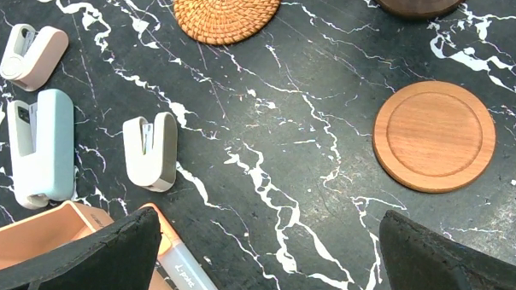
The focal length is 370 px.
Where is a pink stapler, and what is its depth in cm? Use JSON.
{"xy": [32, 55], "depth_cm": 34.9}
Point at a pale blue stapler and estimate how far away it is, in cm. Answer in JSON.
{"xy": [42, 147], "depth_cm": 31.4}
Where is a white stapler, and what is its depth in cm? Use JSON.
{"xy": [151, 152], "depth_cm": 29.9}
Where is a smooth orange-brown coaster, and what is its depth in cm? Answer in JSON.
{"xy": [435, 137], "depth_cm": 28.2}
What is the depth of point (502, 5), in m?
0.305
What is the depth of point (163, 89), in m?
0.342
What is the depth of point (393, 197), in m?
0.282
